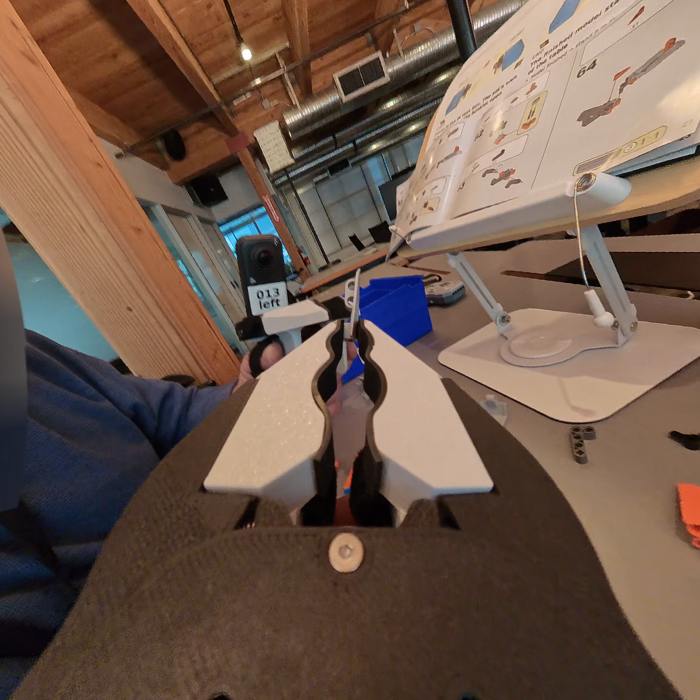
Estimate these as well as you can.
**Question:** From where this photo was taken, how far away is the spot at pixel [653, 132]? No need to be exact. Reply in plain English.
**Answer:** The spot at pixel [653, 132] sits 0.17m from the camera.

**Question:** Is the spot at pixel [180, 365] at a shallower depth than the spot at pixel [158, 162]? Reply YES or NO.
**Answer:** YES

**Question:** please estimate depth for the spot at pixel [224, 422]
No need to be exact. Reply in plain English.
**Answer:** The camera depth at the spot at pixel [224, 422] is 0.08m.

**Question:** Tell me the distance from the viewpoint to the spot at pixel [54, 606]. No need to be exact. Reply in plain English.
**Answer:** The z-distance from the camera to the spot at pixel [54, 606] is 0.21m.

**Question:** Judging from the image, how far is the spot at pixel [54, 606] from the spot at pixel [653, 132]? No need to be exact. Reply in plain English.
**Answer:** Between the spot at pixel [54, 606] and the spot at pixel [653, 132], the distance is 0.49m.

